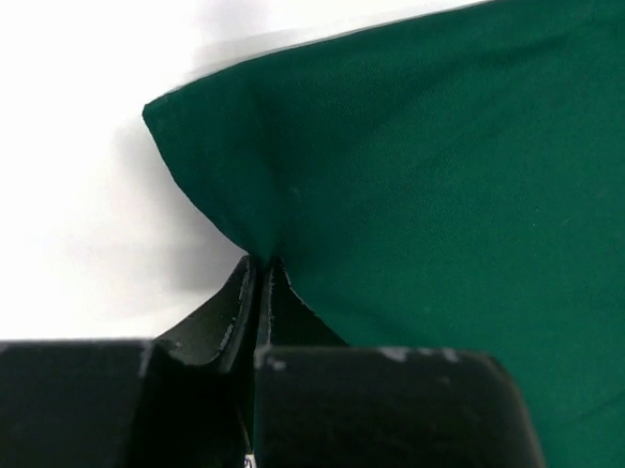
The cloth seen at column 421, row 168 is to the right of the end effector, true? Reply YES or NO.
YES
How far must you still advance to be level with the cloth seen at column 421, row 168 (meters)? Just the number.
0.024
